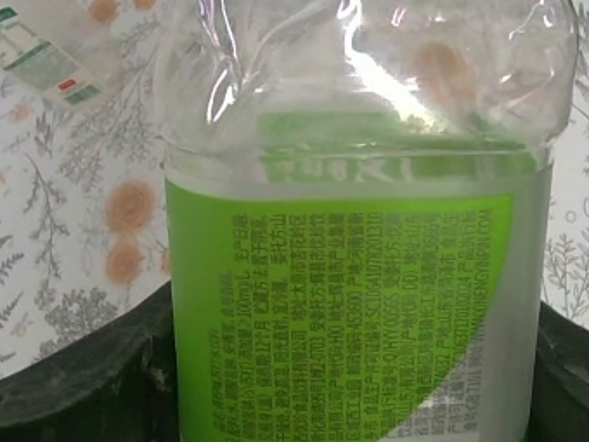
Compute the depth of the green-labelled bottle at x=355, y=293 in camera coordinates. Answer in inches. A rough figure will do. 3
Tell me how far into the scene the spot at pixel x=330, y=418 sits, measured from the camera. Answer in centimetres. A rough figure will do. 8
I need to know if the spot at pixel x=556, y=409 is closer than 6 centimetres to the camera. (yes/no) no
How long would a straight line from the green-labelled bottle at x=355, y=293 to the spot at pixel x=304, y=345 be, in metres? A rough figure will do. 0.01
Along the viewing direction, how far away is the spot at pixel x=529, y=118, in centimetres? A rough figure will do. 8
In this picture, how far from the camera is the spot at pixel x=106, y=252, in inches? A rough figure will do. 20
